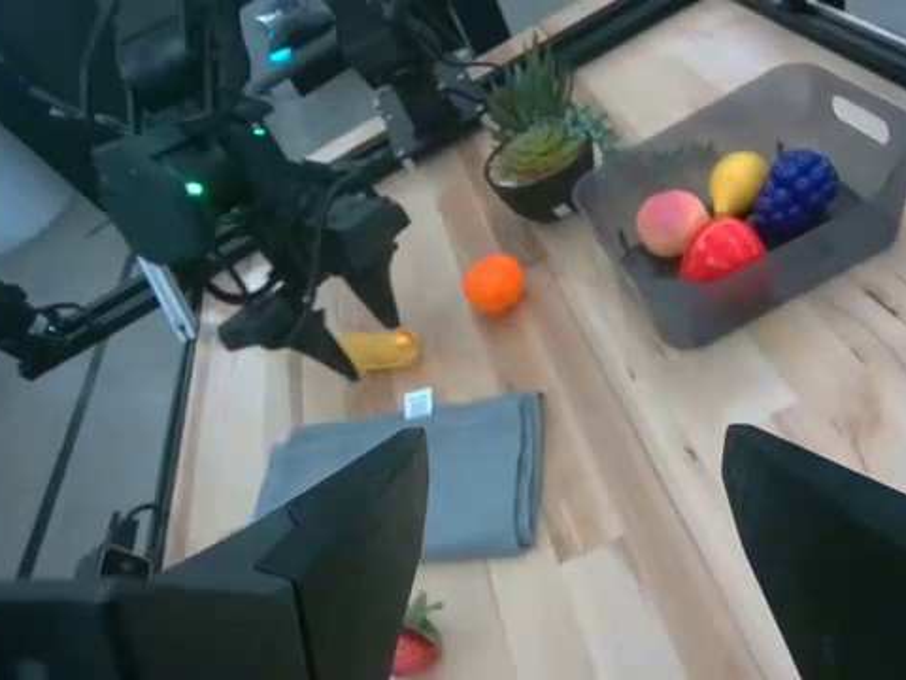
Question: From the camera's view, which side of the gripper is the round pink toy peach not on, right or left?
Answer: left

Question: Quick one, camera's view: which side of the round pink toy peach is farther from the gripper, left or right?
Answer: right

